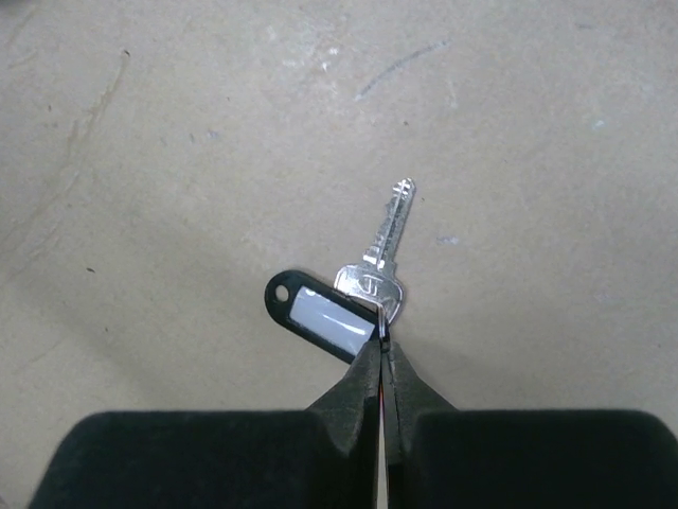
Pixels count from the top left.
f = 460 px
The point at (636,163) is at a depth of 134 mm.
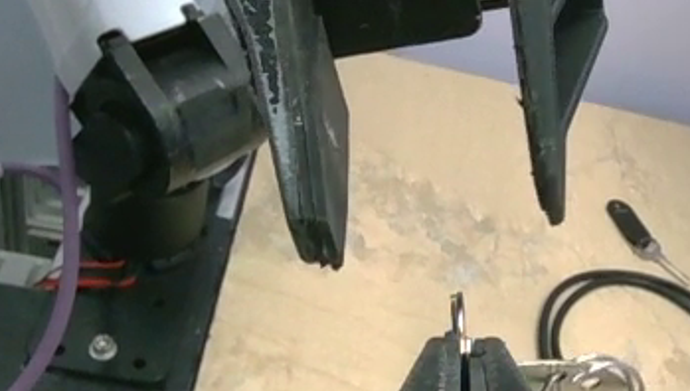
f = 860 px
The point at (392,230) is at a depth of 582 mm.
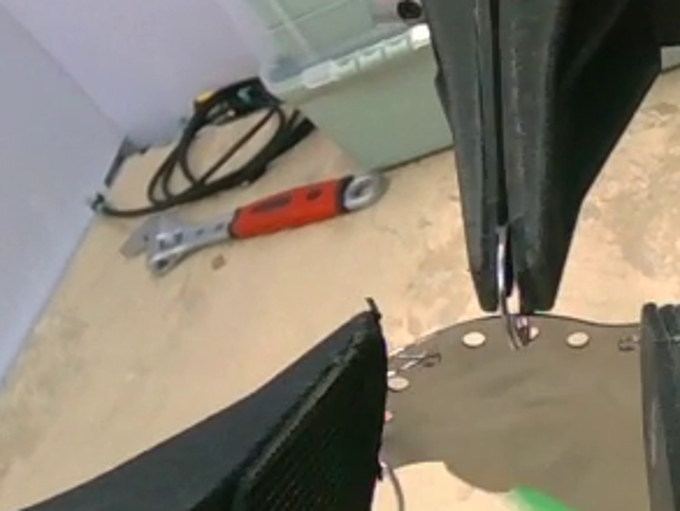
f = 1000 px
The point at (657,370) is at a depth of 129 mm.
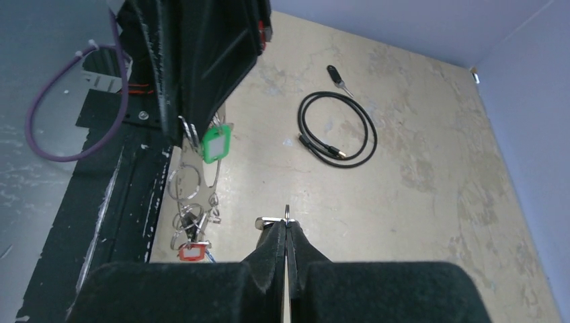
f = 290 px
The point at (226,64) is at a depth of 180 mm.
